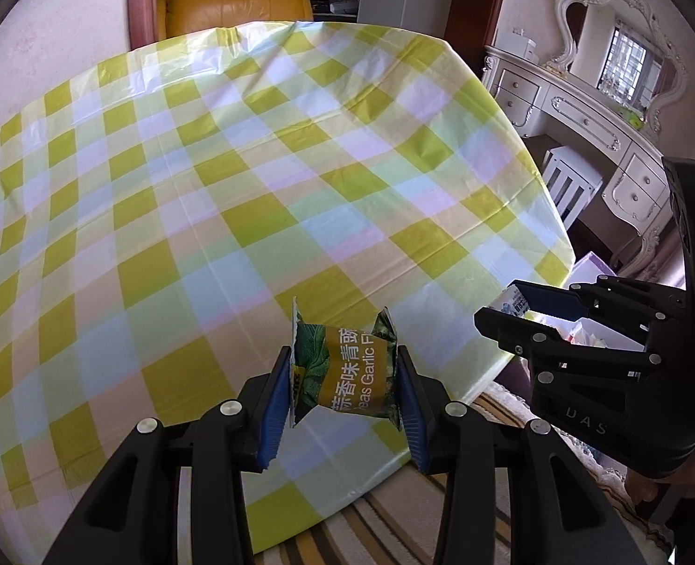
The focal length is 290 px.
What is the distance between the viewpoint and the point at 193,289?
7.80 inches

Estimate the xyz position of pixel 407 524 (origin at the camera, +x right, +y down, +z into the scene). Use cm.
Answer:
(3.1, 12.4, 10.6)

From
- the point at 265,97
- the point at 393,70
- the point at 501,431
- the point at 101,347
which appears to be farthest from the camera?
the point at 265,97

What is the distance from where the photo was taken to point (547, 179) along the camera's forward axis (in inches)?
36.43

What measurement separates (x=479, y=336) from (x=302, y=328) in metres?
0.149

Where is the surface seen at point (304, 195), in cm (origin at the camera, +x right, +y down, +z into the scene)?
(-4.3, -8.6, 27.5)

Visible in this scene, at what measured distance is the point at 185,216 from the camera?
9.60 inches

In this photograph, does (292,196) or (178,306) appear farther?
(292,196)

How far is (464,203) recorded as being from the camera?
0.980ft

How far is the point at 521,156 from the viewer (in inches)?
11.13

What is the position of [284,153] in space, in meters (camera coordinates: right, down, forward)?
(-0.076, -0.155, 0.315)

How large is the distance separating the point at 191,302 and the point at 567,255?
39.7cm

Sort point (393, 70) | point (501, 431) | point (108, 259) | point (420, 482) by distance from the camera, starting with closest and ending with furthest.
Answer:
1. point (501, 431)
2. point (420, 482)
3. point (108, 259)
4. point (393, 70)

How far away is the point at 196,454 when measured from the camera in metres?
0.054

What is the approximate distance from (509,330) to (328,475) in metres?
0.127

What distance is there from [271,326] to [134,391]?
0.112 m

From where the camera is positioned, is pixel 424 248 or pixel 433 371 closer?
pixel 433 371

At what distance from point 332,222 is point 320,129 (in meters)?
0.174

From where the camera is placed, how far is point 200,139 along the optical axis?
32.3cm

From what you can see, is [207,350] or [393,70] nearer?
[207,350]

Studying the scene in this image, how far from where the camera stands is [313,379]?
3.96 inches

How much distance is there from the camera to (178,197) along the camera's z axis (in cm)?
26.0

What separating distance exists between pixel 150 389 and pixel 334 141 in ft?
1.089
